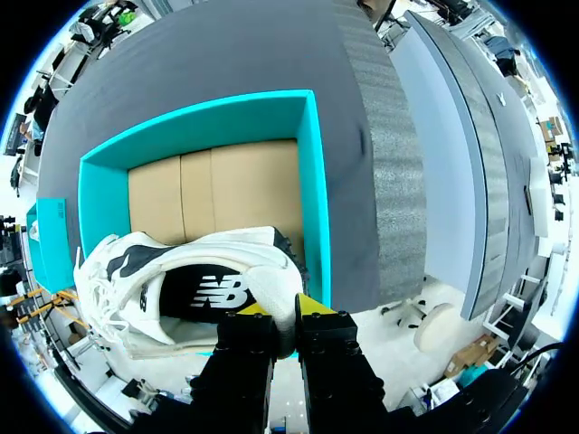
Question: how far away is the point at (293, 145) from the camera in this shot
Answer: 0.295 metres

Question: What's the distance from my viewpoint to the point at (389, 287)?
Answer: 0.329 metres

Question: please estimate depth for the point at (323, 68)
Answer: 0.291 metres

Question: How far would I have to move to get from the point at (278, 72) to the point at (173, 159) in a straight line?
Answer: 0.260 metres

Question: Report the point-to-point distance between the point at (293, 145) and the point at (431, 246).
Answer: 0.717 metres

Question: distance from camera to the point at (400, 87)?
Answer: 0.299 metres

